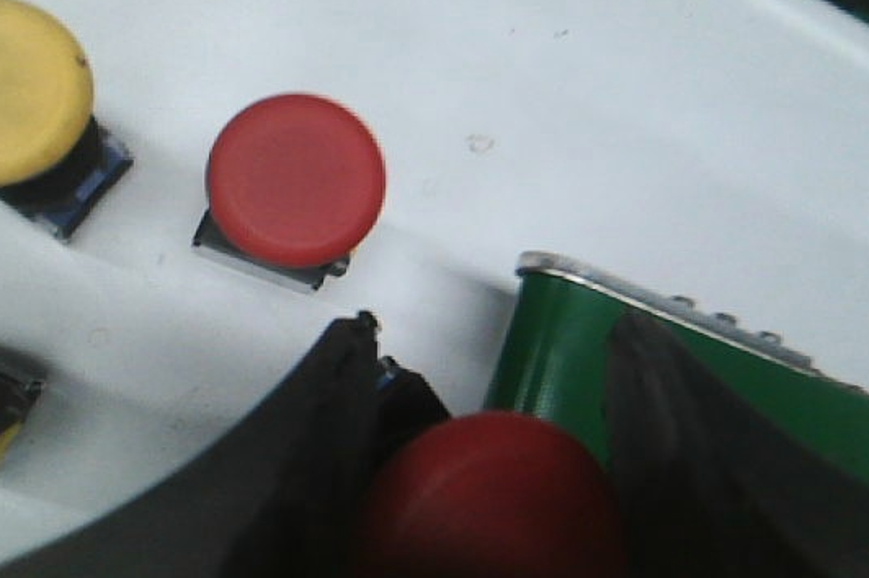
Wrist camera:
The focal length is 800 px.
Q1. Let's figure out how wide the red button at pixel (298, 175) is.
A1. 1.5 in

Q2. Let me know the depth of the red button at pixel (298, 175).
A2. 6.9 in

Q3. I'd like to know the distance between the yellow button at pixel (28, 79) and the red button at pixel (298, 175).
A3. 2.2 in

